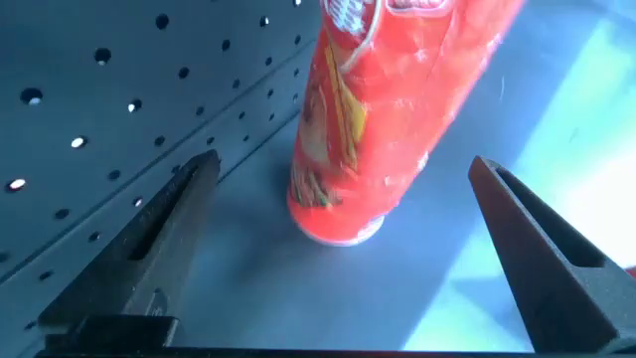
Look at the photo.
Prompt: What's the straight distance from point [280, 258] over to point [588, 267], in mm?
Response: 150 mm

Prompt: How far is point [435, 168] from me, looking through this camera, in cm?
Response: 23.8 cm

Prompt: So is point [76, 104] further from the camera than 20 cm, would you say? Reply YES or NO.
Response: NO

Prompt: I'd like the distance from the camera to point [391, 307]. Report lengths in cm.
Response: 18.9 cm

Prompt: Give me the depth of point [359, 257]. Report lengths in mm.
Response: 202 mm

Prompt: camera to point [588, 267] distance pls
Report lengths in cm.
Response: 8.1 cm

